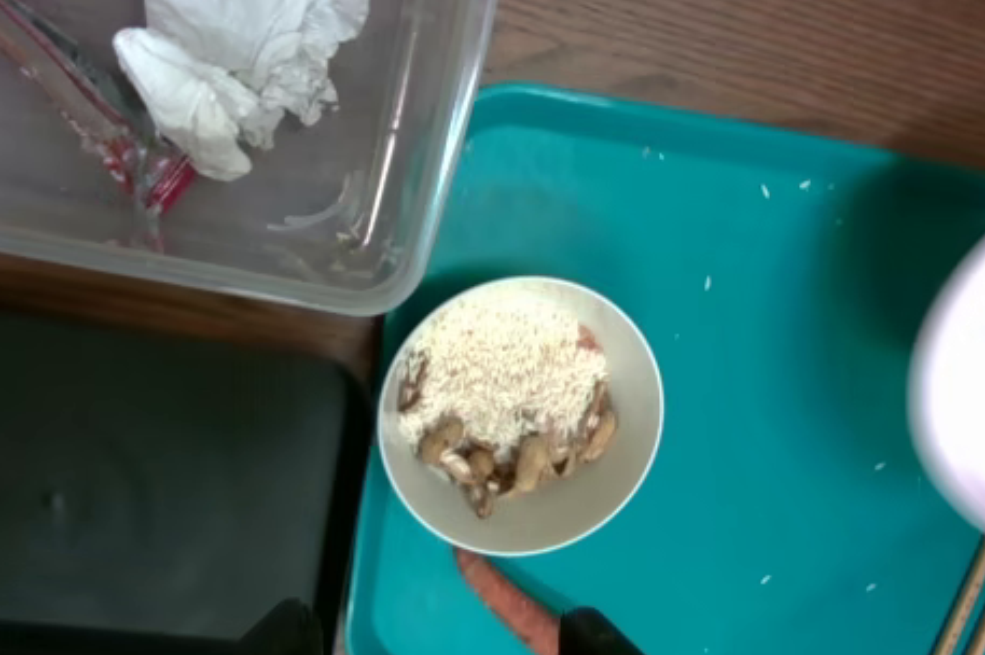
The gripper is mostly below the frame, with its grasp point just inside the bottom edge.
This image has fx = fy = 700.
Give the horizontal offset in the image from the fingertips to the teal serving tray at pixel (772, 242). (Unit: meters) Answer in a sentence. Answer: That's 0.157 m right.
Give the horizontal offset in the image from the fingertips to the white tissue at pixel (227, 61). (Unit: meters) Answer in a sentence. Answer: That's 0.076 m left.
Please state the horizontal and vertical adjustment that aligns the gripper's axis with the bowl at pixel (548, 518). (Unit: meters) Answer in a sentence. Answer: You'd move 0.047 m right and 0.119 m down.
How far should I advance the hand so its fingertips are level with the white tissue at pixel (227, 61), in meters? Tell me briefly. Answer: Looks like 0.201 m.
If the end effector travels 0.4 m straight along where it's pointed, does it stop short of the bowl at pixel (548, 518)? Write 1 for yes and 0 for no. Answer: 0
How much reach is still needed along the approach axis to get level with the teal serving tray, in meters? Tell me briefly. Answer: 0.259 m or so.
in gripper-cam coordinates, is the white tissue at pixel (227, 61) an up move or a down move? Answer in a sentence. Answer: I'd say up.
